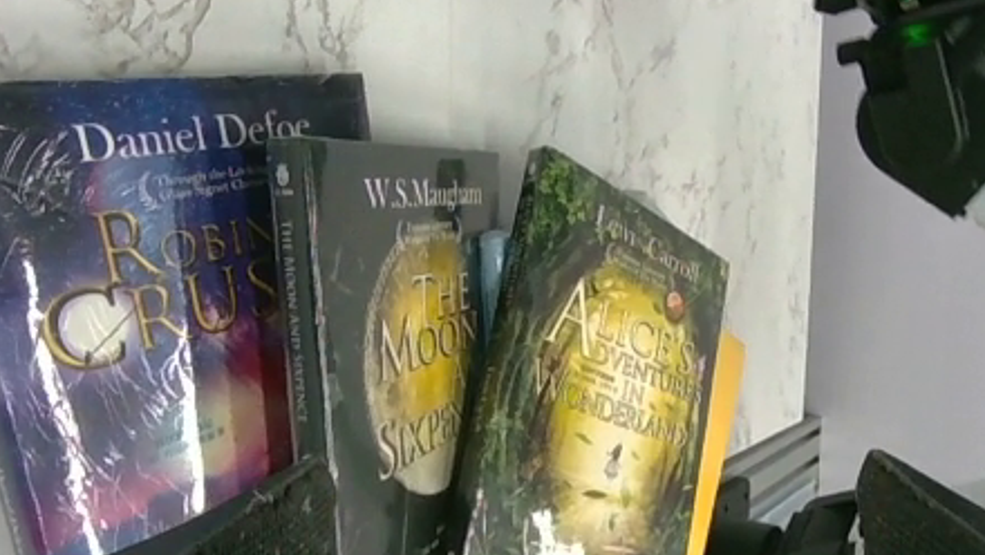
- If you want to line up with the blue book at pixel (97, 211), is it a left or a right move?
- Left.
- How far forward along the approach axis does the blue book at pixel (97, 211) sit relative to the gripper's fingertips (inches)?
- 4.4 inches.
